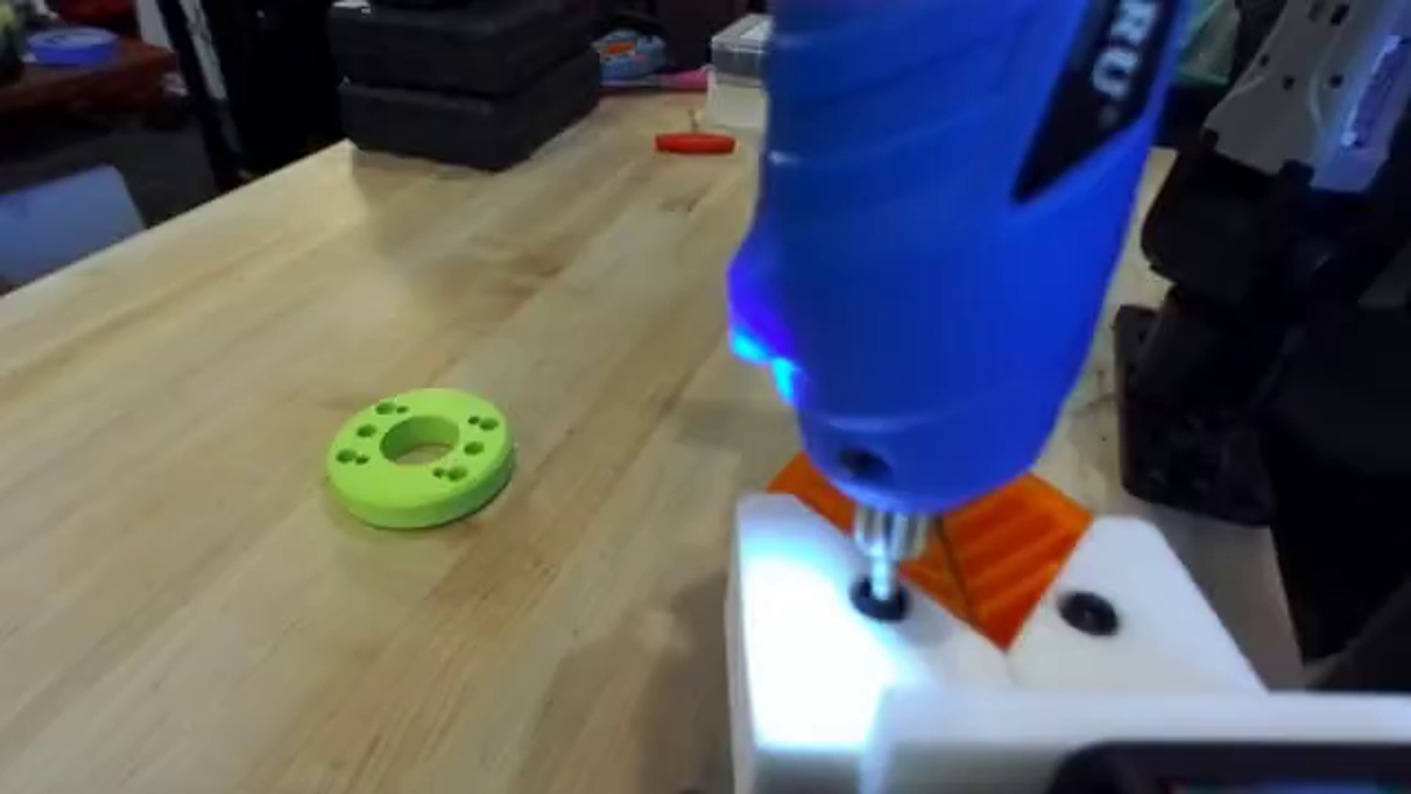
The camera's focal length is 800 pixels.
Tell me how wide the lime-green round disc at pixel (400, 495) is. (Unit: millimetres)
85
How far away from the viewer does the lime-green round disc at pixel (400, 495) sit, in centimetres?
37.1
